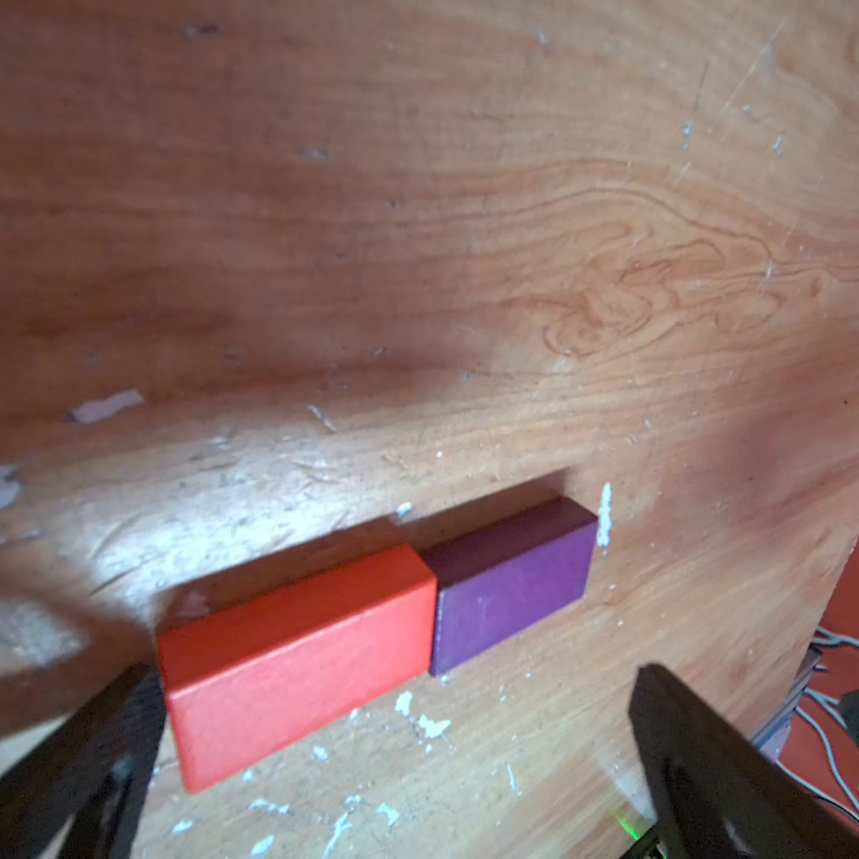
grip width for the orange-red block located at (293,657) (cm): 3.1
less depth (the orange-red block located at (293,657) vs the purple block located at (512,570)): orange-red block
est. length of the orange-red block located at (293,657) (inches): 2.3
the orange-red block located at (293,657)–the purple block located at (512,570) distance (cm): 6.1
